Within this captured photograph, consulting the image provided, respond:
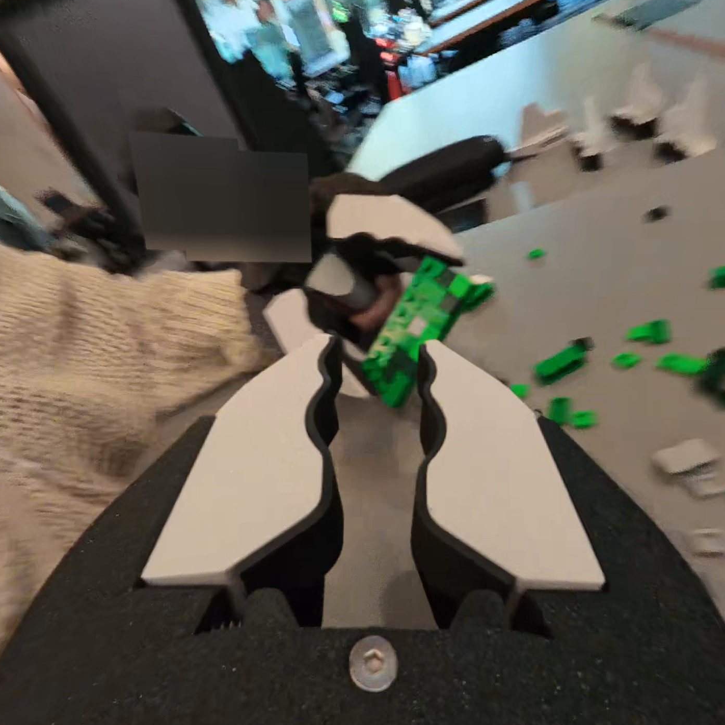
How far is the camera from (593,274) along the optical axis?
26.7cm

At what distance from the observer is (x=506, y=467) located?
7.9cm

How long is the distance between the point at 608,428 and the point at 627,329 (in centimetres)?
6.9

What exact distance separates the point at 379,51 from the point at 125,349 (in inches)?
136.62

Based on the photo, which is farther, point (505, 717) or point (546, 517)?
point (546, 517)

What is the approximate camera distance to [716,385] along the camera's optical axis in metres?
0.172

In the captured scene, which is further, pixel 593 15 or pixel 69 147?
pixel 593 15

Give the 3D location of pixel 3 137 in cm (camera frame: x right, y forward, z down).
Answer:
(-392.8, 486.4, -246.0)

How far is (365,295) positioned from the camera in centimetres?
27.5

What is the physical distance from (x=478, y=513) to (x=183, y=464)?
0.184ft

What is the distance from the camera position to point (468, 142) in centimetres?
56.1

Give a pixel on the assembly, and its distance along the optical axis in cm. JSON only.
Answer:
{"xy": [419, 324], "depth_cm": 18.4}

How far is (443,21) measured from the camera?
3.012 meters

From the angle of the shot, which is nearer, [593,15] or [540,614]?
[540,614]

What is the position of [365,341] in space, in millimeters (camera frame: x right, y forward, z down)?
(4, 308, -15)

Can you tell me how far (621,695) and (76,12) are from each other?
2.530ft

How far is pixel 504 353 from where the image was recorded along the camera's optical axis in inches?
9.75

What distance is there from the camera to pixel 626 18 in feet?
2.922
